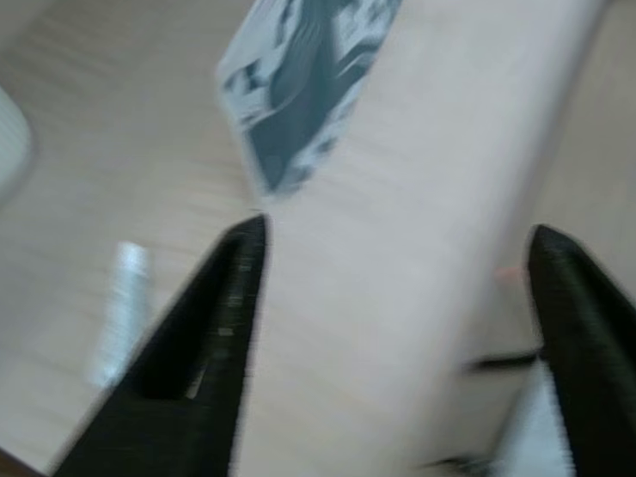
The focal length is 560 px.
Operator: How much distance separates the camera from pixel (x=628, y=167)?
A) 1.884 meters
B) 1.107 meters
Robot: B
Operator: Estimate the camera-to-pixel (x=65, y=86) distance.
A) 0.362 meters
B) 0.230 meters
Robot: A
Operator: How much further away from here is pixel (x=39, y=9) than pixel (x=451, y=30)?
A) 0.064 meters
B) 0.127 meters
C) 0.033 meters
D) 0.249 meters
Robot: A
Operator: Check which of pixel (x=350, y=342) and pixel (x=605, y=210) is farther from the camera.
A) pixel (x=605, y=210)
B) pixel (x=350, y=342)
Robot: A
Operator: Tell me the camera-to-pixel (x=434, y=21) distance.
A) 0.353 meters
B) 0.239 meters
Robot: A
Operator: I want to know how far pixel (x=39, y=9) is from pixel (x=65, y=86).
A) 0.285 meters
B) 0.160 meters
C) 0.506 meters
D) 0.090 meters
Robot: D
